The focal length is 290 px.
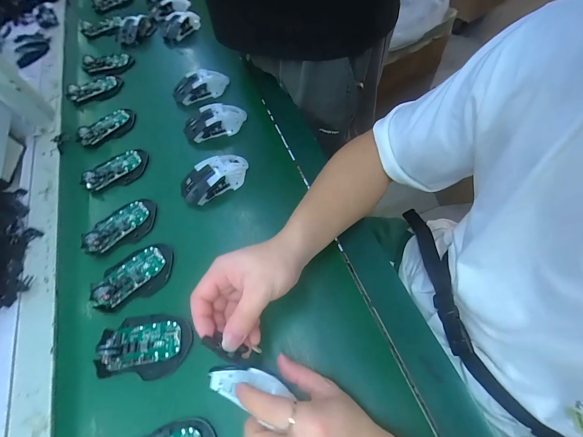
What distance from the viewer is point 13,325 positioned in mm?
393

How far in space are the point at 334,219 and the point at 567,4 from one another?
26.4 centimetres

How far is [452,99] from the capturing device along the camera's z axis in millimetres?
291

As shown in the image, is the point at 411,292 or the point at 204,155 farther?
the point at 204,155

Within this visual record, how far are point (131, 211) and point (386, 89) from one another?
43.82 inches

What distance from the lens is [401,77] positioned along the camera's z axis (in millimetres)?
1158

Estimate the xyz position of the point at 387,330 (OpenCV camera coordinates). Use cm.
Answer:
(11.8, 13.9, 35.2)

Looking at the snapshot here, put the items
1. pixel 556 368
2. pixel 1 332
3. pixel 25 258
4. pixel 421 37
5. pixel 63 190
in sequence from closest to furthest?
1. pixel 556 368
2. pixel 1 332
3. pixel 25 258
4. pixel 63 190
5. pixel 421 37

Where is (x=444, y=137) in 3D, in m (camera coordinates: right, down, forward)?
(0.165, -0.088, 0.307)

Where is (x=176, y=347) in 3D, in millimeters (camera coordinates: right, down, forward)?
(-143, 161, 355)

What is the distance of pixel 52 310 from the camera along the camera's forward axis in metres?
0.400

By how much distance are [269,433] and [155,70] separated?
0.750 metres

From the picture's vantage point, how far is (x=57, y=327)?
1.285ft

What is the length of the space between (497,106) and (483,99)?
1.4cm

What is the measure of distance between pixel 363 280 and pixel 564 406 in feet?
0.695

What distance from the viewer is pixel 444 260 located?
438mm

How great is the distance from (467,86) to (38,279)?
0.604 metres

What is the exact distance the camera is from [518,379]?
0.289 meters

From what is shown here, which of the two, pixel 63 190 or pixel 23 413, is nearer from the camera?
pixel 23 413

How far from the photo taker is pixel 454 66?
171.0cm

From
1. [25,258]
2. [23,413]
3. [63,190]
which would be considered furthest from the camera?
[63,190]

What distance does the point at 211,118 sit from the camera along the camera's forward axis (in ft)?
1.663

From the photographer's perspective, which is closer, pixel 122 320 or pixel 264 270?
pixel 264 270
